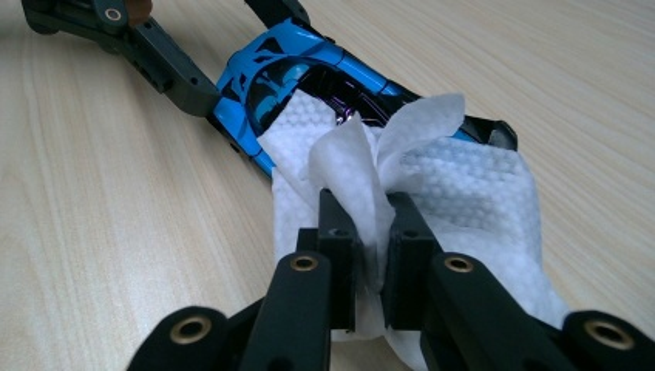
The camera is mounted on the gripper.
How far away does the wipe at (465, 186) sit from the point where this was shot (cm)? approx. 10 cm
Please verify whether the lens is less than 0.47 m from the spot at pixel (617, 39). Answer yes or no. yes
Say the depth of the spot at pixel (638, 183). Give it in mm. approx. 171 mm
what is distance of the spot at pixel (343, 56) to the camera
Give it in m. approx. 0.15 m
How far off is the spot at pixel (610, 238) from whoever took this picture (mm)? approx. 150 mm
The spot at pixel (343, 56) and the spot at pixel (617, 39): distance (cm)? approx. 26 cm
